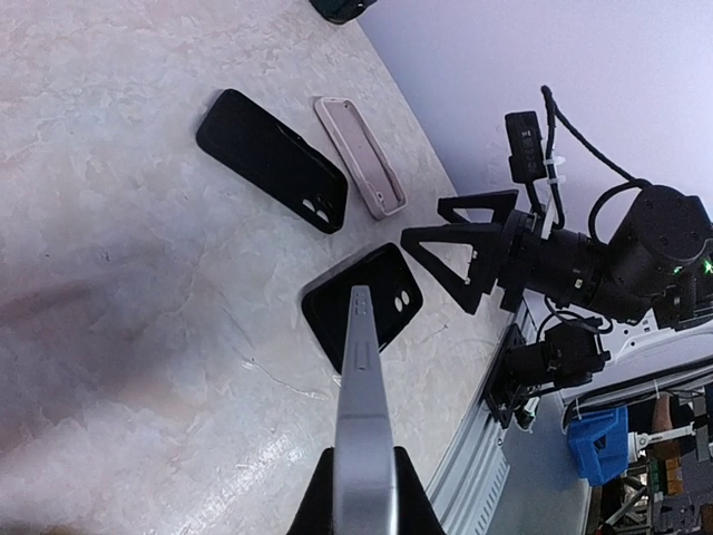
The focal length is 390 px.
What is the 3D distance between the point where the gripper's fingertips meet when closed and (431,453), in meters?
0.300

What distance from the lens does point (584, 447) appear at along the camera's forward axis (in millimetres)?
652

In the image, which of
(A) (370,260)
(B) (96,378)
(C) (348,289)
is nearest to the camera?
(B) (96,378)

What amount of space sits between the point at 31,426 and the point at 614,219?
0.777 meters

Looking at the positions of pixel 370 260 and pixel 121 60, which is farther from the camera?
pixel 370 260

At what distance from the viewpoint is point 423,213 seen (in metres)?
0.514

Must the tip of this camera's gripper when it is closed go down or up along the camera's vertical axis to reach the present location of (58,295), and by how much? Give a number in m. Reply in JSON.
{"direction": "up", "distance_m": 0.036}

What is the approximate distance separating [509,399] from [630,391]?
373 mm

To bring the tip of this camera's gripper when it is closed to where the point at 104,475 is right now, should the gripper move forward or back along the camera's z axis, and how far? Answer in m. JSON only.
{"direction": "forward", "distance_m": 0.058}

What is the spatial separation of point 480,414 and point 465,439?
56 millimetres

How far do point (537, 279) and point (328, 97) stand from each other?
0.292 metres

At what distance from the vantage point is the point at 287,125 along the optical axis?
0.362 meters

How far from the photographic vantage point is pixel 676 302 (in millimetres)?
244

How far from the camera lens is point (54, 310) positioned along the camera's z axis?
0.162m

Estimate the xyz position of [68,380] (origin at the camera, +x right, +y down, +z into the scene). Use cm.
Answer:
(-14.7, 5.7, 15.7)

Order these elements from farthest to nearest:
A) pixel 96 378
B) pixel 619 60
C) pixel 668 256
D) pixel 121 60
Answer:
pixel 619 60 > pixel 121 60 > pixel 668 256 > pixel 96 378

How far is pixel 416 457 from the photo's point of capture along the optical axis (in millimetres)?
335

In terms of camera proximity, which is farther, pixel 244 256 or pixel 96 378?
pixel 244 256

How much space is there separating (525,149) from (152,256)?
261 mm

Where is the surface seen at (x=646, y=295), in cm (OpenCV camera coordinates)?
(21.3, 2.1, 23.6)

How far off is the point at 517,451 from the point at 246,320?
44.1 centimetres

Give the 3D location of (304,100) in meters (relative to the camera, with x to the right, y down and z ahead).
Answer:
(-0.057, -0.181, 0.398)

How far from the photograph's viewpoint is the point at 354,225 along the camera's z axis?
1.269 ft

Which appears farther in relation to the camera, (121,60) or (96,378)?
(121,60)

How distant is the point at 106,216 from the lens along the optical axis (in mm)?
201

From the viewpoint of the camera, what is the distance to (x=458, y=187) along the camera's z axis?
0.708 metres

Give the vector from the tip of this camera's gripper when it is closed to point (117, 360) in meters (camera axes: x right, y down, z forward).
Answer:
(-0.131, -0.001, 0.088)
